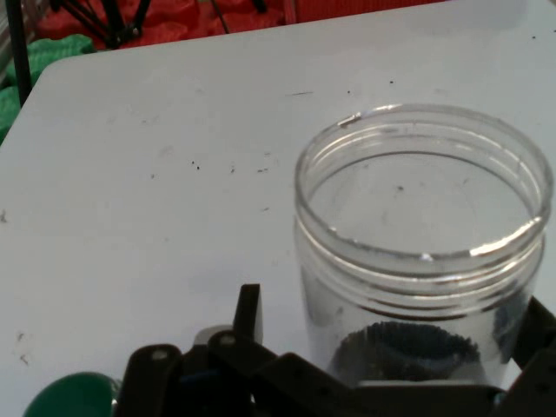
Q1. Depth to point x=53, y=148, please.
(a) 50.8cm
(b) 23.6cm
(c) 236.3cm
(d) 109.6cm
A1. a

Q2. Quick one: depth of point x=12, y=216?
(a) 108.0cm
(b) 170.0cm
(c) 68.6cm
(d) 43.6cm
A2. d

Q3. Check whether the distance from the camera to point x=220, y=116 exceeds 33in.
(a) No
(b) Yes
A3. a

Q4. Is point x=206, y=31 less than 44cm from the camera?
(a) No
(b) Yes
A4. a

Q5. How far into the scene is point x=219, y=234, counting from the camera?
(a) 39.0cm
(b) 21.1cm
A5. a

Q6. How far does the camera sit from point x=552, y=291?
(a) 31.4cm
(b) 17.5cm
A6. a

